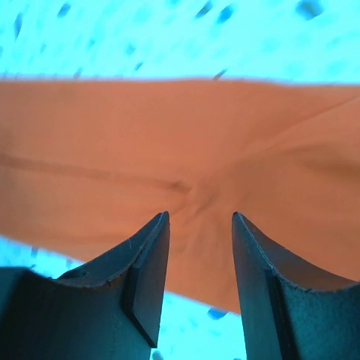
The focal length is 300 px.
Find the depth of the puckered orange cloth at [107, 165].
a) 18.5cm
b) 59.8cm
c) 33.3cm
c
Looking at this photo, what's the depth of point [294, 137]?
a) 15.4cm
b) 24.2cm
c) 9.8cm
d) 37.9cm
b
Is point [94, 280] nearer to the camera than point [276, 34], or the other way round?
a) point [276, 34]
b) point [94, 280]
b
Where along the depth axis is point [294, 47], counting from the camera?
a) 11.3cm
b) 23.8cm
b
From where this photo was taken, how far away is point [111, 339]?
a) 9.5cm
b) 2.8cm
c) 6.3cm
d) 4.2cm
c
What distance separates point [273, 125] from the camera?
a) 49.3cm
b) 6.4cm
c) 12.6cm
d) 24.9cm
d
